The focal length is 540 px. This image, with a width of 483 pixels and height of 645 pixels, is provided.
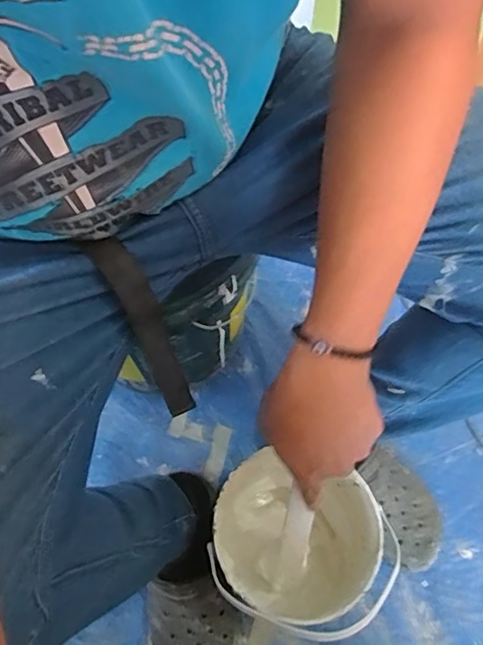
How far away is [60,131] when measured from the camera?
276mm

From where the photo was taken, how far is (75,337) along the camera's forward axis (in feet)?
1.225

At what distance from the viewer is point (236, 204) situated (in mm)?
392

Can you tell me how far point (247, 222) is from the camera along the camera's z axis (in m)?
0.403

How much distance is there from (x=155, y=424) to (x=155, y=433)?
0.57 inches

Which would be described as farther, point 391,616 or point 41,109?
point 391,616

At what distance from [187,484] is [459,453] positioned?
1.293 ft

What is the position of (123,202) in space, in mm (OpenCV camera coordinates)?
(-74, -75, 335)

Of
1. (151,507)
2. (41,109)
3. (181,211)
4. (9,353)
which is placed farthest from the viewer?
(151,507)

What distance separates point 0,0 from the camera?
18.6 cm

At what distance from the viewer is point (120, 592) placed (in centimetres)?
49.9

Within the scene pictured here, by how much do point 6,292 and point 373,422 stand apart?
0.277 meters

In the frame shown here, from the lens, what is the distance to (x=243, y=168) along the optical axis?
15.31 inches

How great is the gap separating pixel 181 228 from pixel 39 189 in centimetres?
11.2

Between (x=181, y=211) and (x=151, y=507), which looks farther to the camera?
(x=151, y=507)

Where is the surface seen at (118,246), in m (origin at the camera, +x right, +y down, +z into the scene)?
(-0.084, -0.052, 0.369)

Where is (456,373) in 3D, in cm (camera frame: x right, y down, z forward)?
(19.5, 4.6, 49.6)

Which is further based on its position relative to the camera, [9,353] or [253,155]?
[253,155]

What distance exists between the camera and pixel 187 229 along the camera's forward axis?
38.6 cm

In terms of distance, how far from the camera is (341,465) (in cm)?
41.3

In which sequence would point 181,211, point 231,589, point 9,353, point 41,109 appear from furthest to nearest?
point 231,589 > point 181,211 > point 9,353 > point 41,109

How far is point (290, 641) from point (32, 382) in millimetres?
533

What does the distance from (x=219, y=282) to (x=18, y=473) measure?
0.288 meters
